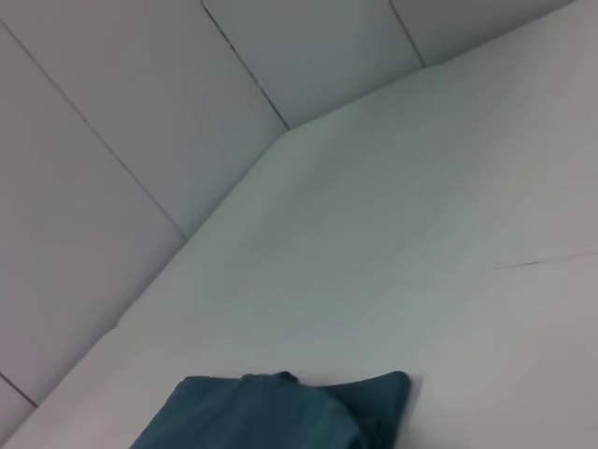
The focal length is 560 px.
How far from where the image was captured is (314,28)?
105.8 cm

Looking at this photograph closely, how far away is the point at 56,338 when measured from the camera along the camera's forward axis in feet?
2.959

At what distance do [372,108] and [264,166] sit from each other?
0.265 meters

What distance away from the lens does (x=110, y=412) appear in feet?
2.248

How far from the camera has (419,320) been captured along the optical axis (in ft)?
1.513

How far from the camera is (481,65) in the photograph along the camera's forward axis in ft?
2.779

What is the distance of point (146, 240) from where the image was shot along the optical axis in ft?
3.384

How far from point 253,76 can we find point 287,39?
139 mm

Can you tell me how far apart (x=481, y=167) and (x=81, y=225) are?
66.3 cm

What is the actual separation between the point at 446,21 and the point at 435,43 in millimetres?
43

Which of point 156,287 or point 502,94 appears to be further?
point 156,287

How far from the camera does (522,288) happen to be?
0.418 meters

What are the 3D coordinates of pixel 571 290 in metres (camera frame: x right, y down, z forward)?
(0.181, 0.043, 0.388)

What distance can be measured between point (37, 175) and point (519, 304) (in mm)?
780

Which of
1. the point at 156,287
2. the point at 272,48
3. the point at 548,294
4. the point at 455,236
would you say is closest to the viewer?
the point at 548,294

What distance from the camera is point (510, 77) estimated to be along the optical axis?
2.449 feet

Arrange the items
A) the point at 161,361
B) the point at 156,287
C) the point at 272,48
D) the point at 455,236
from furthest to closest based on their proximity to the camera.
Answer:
the point at 272,48, the point at 156,287, the point at 161,361, the point at 455,236

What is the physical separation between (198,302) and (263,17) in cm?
59.7

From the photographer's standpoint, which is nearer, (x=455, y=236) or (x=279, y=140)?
(x=455, y=236)

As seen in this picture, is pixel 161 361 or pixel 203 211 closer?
pixel 161 361

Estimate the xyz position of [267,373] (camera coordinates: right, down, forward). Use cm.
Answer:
(-3.4, 13.7, 53.5)

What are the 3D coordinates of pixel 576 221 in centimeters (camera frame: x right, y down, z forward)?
(21.0, -0.5, 44.1)

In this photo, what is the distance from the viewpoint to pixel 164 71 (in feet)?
3.572
